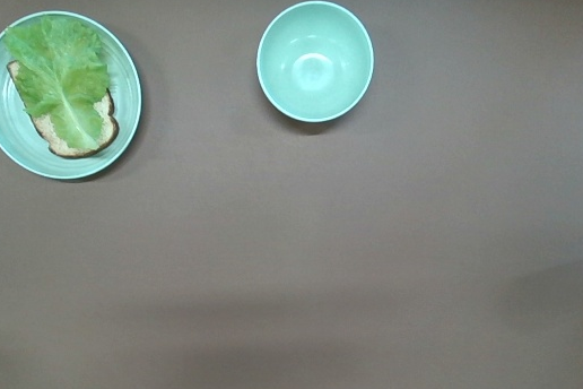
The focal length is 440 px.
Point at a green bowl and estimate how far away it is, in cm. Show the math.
Position in the image: (314, 62)
Opposite edges: (257, 61), (373, 61)
Span in pixels = 373 - 257 = 116 px
Actual span ≈ 13.6 cm
Depth = focal length · actual span / span in pixels = 440 · 13.6 / 116 = 51.6 cm
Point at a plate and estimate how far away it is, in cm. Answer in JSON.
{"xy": [8, 122], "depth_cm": 55.1}
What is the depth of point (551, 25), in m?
0.549
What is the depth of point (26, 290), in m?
0.597
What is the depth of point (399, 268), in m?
0.591
